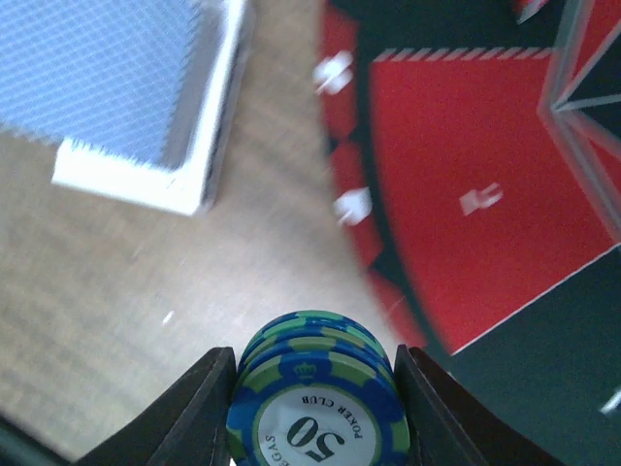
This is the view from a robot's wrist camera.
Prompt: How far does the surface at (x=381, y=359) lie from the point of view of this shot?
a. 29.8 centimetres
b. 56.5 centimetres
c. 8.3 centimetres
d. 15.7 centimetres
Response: c

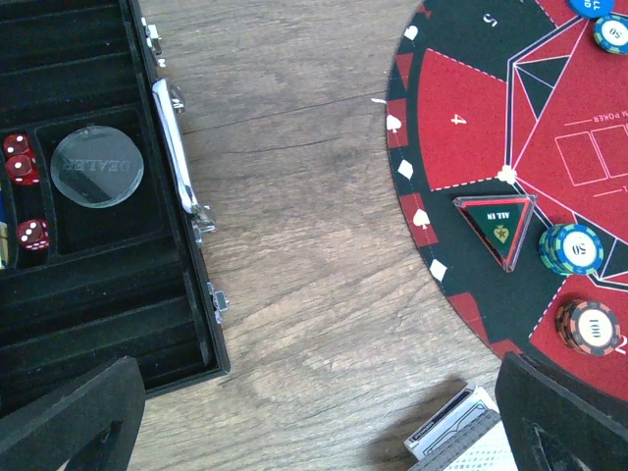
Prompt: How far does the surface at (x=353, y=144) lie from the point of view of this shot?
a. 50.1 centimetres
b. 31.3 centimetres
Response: b

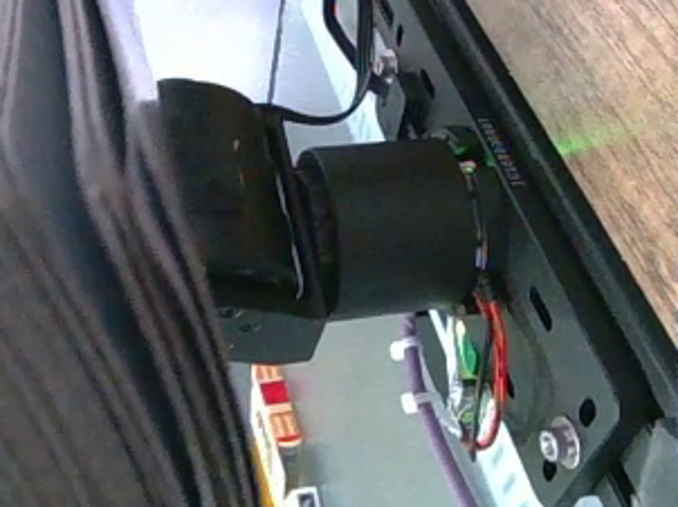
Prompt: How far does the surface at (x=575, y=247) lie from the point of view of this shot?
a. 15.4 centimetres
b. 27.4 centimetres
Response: b

